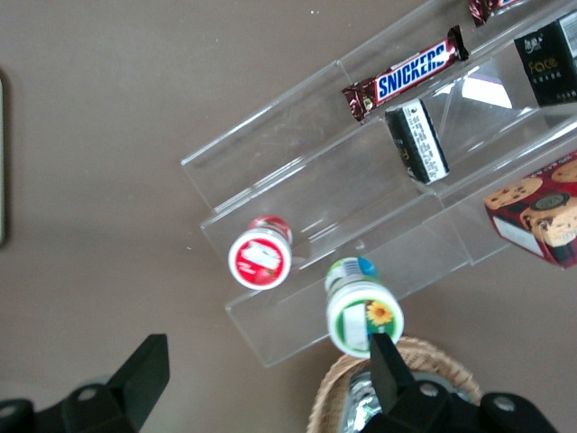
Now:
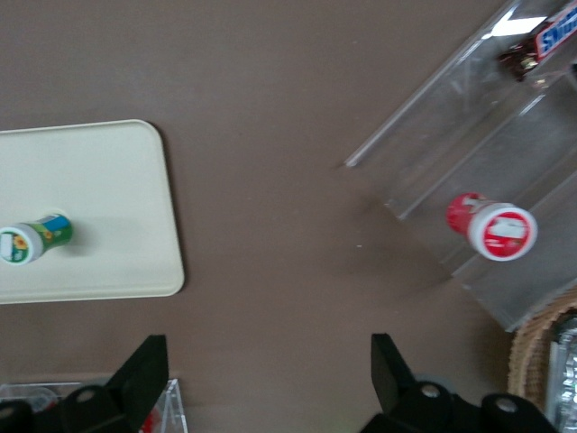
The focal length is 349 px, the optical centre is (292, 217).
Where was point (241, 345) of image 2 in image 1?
[52, 323]
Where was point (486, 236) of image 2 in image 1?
[238, 258]
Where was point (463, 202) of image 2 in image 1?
[257, 223]
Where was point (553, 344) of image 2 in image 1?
[345, 393]
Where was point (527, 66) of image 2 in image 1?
[367, 106]
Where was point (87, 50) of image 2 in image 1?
out of view
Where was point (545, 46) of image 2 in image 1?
[382, 91]
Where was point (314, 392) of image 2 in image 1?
hidden
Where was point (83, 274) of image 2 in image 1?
out of view
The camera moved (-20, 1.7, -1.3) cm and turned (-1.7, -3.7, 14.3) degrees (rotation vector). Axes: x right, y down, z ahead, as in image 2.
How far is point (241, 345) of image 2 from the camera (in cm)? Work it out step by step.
Same point in image 1: (52, 323)
Lens distortion: small
Without the rotation = (52, 323) rotated by (1.7, 3.7, -14.3) degrees = (116, 359)
Disparity in x = 116 − 241 = -125 px
Pixels from centre = 116 − 292 = -176 px
Depth = (focal length × move right − pixels from centre × move ahead) ÷ disparity = (349 × (-20) − (-176) × (-1.3)) ÷ (-125) = (-6980 − 228.8) ÷ (-125) = -7208.8 ÷ (-125) = 57.7 cm
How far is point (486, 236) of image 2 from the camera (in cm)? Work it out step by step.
Same point in image 1: (238, 258)
Lens distortion: small
Without the rotation = (238, 258) rotated by (1.7, 3.7, -14.3) degrees = (271, 257)
Disparity in x = 271 − 486 = -215 px
Pixels from centre = 271 − 292 = -21 px
Depth = (focal length × move right − pixels from centre × move ahead) ÷ disparity = (349 × (-20) − (-21) × (-1.3)) ÷ (-215) = (-6980 − 27.3) ÷ (-215) = -7007.3 ÷ (-215) = 32.6 cm
